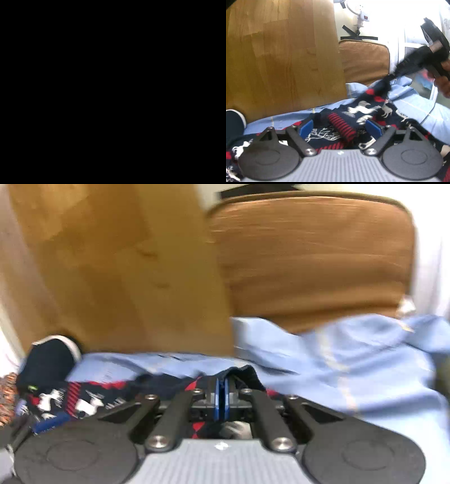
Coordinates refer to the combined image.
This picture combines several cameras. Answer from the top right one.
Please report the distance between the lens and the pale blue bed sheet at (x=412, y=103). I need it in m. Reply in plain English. The depth of the pale blue bed sheet at (x=412, y=103) is 0.325 metres.
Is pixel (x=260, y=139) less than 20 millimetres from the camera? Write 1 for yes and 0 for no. 0
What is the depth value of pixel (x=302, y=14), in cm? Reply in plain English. The camera is separated from pixel (x=302, y=14) by 26.1 centimetres.
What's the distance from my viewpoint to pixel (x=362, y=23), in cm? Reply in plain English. The camera is separated from pixel (x=362, y=23) by 36.2 centimetres.
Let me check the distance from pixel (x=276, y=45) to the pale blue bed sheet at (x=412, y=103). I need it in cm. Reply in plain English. Between pixel (x=276, y=45) and the pale blue bed sheet at (x=412, y=103), the distance is 51.1 centimetres.
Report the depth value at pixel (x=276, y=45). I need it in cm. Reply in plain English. The z-distance from the camera to pixel (x=276, y=45) is 26.1 centimetres.
